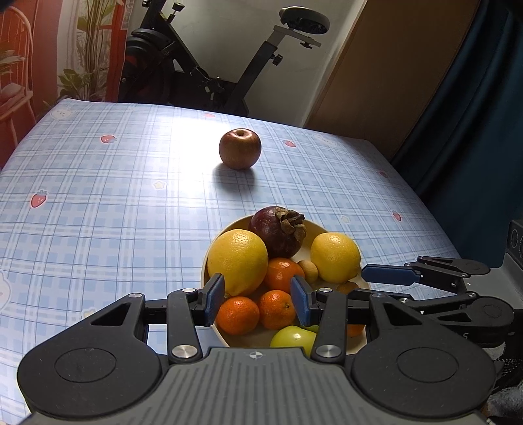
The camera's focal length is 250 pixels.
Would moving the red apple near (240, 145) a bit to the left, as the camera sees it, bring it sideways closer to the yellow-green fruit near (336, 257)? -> no
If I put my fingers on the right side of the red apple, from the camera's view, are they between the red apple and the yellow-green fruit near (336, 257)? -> yes
